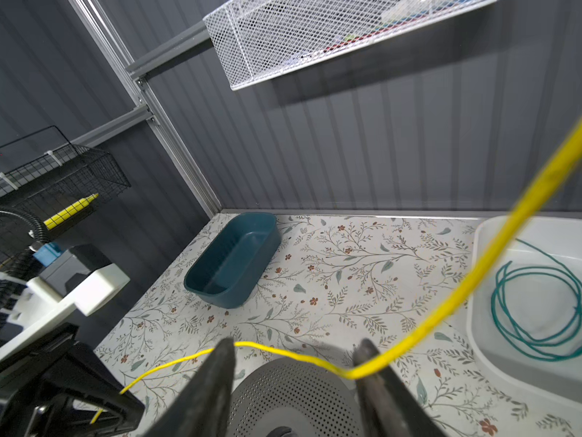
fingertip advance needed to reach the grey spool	11.6 centimeters.
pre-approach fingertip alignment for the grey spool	Left by 0.2 centimeters, then down by 24.0 centimeters.
